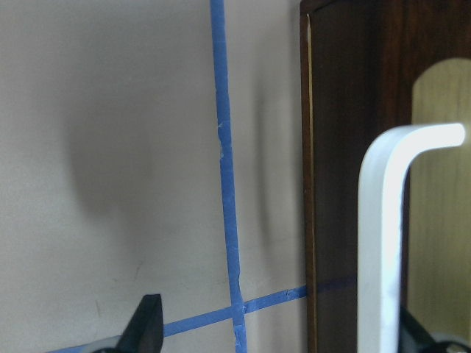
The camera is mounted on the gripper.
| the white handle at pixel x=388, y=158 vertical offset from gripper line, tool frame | 2.7 in up |
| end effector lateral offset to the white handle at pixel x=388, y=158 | 1.8 in right |
